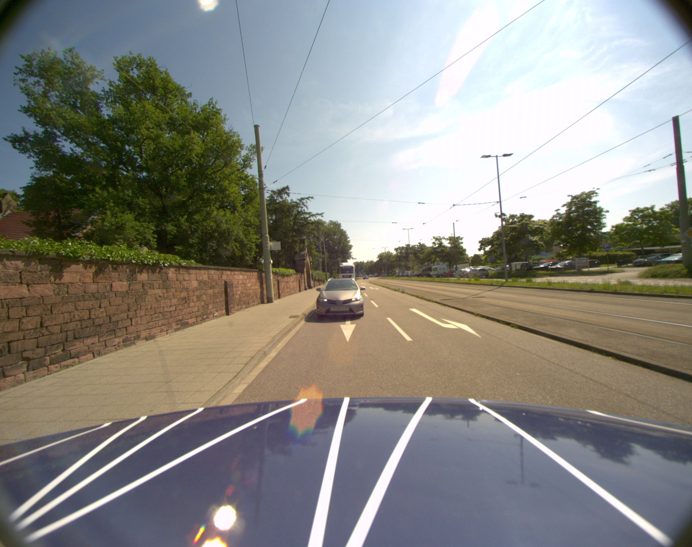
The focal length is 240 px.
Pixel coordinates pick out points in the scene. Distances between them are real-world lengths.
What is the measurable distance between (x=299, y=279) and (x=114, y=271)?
18824 mm

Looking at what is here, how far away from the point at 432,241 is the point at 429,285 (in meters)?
32.8

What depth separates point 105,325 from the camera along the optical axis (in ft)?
16.5

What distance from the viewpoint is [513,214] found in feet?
111

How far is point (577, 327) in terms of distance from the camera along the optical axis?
6.38 metres

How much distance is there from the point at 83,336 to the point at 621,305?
15.3m

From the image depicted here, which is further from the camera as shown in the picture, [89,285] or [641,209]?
[641,209]

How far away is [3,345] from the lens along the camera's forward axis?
3.54m

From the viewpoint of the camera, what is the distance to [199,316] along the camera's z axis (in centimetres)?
817

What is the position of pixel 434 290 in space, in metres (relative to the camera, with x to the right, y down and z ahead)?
(7.13, 1.19, 19.86)

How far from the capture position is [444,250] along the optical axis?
174 feet

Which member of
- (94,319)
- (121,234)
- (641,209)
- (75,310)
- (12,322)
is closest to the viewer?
(12,322)

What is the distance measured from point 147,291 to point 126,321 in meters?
0.90

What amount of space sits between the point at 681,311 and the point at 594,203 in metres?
30.0

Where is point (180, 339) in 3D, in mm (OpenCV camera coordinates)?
(-4605, 1749, 6690)

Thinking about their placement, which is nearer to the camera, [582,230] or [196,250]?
[196,250]

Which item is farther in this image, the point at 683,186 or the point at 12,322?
the point at 683,186

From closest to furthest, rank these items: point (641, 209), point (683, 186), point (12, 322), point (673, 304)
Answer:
point (12, 322)
point (673, 304)
point (683, 186)
point (641, 209)

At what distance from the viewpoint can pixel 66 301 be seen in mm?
4375

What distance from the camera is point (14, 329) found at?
3.67 meters

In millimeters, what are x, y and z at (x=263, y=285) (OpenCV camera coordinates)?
(-4944, 534, 14244)

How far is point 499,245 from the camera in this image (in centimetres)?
3387

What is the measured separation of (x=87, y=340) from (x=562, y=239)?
42.4 m
